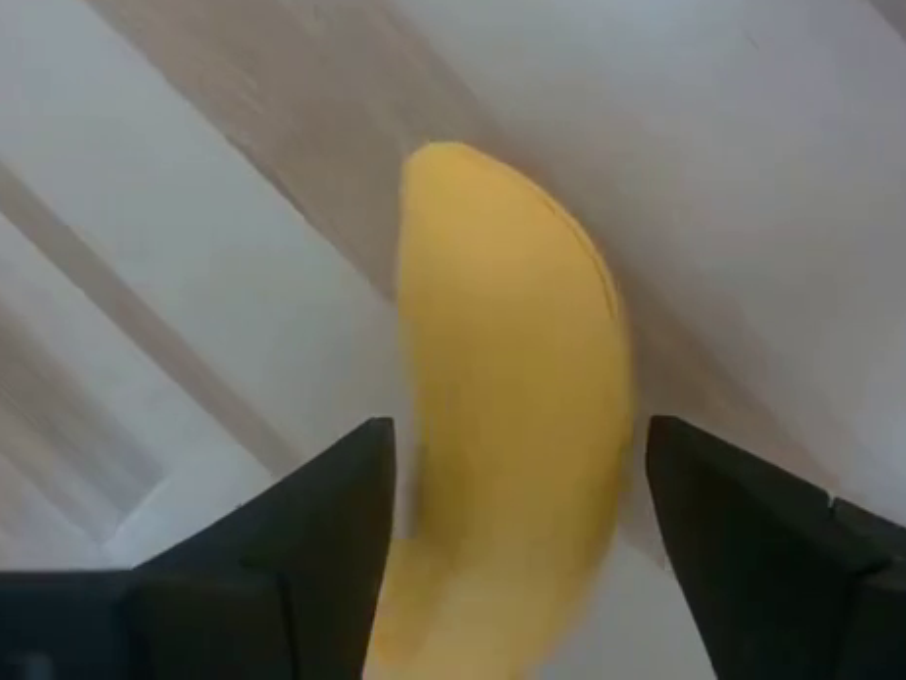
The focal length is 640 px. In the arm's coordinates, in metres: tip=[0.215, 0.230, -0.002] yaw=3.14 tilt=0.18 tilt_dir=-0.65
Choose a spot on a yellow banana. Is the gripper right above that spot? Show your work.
Yellow banana: pixel (510, 367)
Going straight down, the gripper lands at: (523, 438)
Error right in the picture ≈ -0.002 m
Error up in the picture ≈ 0.015 m
Picture right, in the arm's axes = (cos(yaw), sin(yaw)) = (cos(3.14), sin(3.14)) = (-1.000, 0.002)
Picture up, in the arm's axes = (-sin(yaw), cos(yaw)) = (-0.002, -1.000)
Move = error right × picture right + error up × picture up = -0.002 × (-1.000, 0.002) + 0.015 × (-0.002, -1.000) = (0.002, -0.015) m
Goal = tip + move = (0.215, 0.230) + (0.002, -0.015) = (0.217, 0.215) m
Length of the move = √(0.002² + (-0.015)²) = 0.015 m
Lined up (within 0.02 m)? 0.015 < 0.02, so yes
